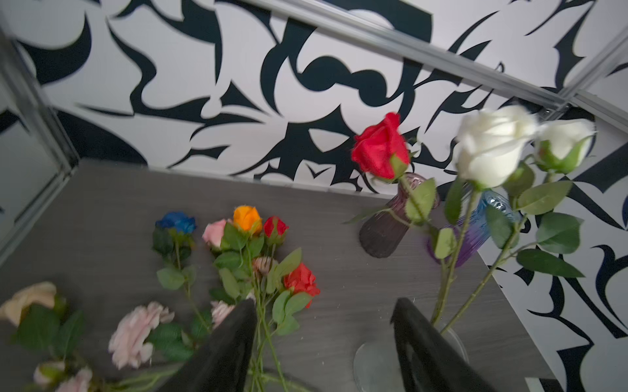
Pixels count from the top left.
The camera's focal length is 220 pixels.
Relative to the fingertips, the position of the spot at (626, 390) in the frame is lower.
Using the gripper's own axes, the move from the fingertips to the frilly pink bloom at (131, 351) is 26.2 centimetres to the left, 23.9 centimetres down and 11.8 centimetres forward.
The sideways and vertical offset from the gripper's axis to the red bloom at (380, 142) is 5.8 centimetres to the right and 3.1 centimetres up.
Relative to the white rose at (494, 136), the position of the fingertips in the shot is lower.
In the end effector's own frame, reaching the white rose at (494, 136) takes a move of 12.4 centimetres to the right, 4.8 centimetres up and 9.1 centimetres forward.
